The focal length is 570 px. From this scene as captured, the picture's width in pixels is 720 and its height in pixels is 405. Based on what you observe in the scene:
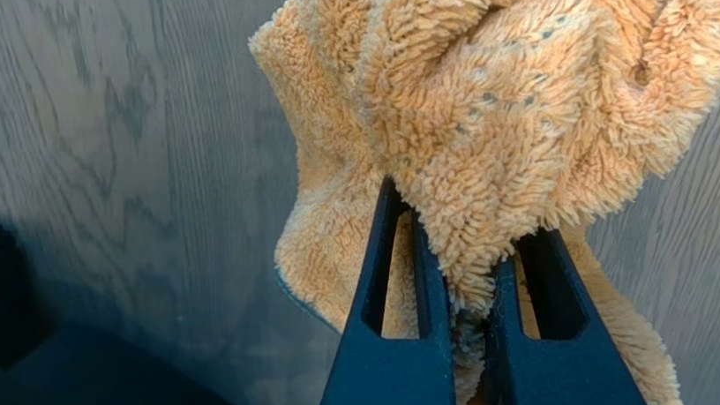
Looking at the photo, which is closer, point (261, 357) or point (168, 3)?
point (168, 3)

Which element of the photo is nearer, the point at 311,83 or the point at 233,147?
the point at 311,83

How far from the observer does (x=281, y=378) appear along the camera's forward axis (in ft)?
1.791

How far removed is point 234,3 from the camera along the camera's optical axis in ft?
1.295

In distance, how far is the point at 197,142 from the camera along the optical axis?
446 millimetres

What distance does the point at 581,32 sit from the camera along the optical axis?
86 mm

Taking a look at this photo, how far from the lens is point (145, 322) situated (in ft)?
1.748

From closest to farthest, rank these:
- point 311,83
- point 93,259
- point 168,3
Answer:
point 311,83, point 168,3, point 93,259

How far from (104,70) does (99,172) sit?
0.279 feet

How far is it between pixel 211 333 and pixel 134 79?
23.3cm

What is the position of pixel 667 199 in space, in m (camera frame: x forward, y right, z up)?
(0.420, 0.237, 0.002)

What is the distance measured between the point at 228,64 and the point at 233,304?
0.695ft

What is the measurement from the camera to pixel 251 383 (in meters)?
0.552

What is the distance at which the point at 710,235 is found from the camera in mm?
430

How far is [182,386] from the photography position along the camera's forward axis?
1.746 ft

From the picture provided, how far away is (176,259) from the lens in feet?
1.632

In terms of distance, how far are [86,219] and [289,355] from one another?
0.208m

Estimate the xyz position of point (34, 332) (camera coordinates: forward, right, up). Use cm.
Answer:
(52.1, -28.0, -11.2)

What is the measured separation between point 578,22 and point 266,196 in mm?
389

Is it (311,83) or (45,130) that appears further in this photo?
(45,130)

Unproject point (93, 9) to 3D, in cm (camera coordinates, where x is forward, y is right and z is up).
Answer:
(41.0, -18.5, 13.5)

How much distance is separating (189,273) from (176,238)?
0.112 feet

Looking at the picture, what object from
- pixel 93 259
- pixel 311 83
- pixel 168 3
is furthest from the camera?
pixel 93 259
